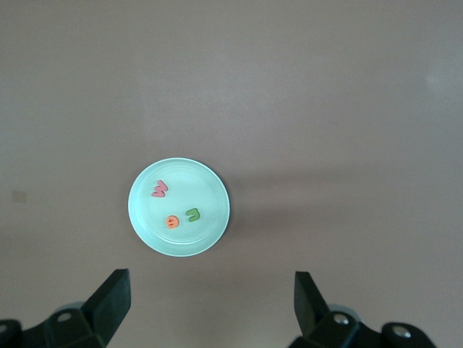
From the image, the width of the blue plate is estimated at 7.8 inches.
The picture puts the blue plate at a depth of 22.2 inches.
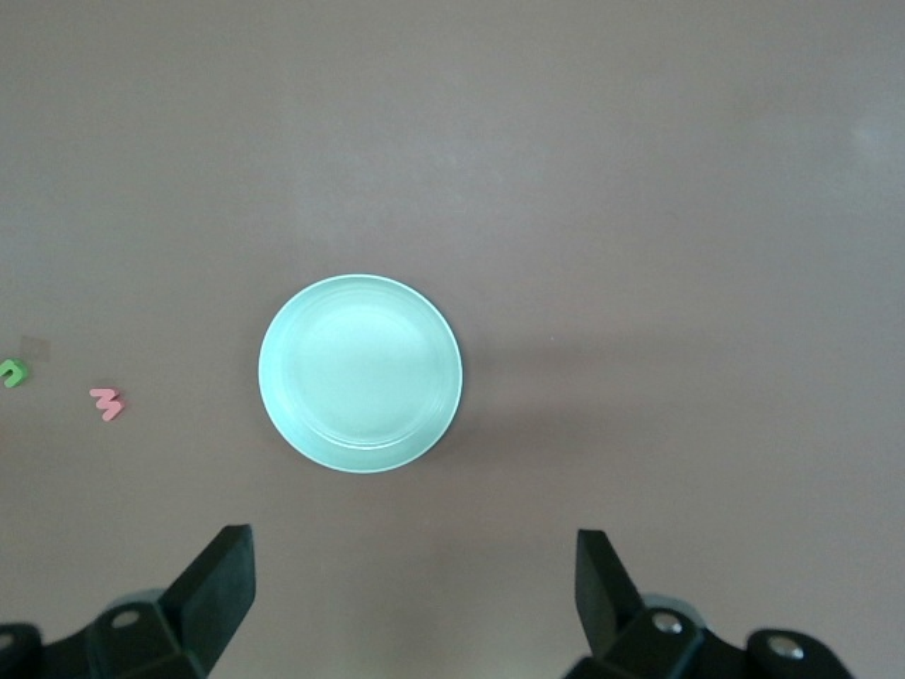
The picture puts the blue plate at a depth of 21.8 inches.
